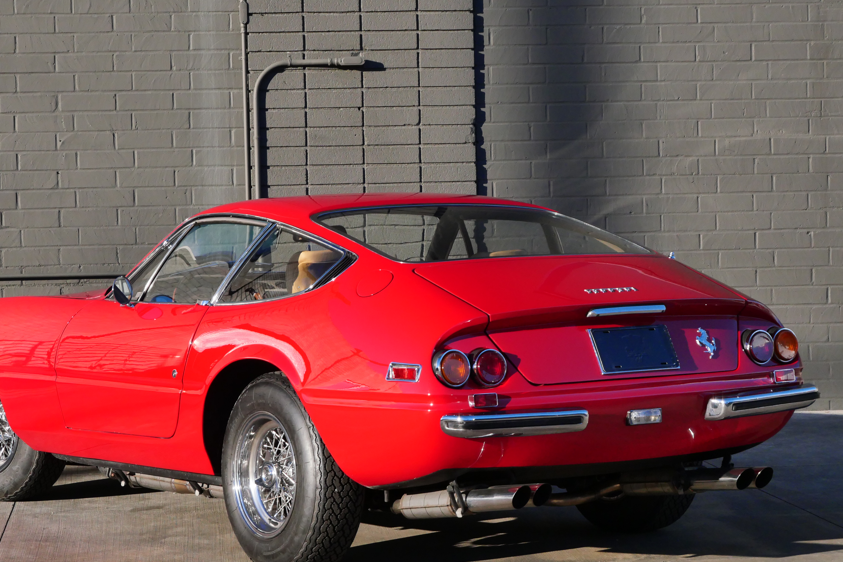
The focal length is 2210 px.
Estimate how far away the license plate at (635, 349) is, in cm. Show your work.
Endpoints: (596, 351), (673, 346)
Real span ≈ 24.5 cm
Span in pixels = √((673 - 596)² + (351 - 346)²) = 77 px
Depth = focal length × real span / span in pixels = 2210 × 24.5 / 77 = 703.2 cm
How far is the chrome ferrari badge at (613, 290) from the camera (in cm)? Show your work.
Endpoints: (584, 291), (637, 288)
Real span ≈ 16.6 cm
Span in pixels = √((637 - 584)² + (291 - 288)²) = 53 px
Depth = focal length × real span / span in pixels = 2210 × 16.6 / 53 = 692.2 cm
